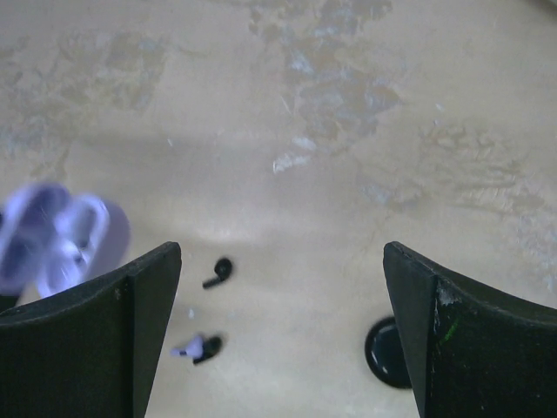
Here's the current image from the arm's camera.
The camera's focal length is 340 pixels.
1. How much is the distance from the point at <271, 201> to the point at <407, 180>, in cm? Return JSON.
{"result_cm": 10.9}
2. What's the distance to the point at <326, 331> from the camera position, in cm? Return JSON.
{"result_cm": 26.2}
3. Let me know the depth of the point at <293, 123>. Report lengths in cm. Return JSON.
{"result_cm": 29.2}
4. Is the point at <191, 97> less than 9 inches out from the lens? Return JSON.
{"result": false}
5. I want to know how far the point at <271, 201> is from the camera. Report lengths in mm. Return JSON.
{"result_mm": 287}
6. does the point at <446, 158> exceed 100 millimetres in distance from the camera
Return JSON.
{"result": true}
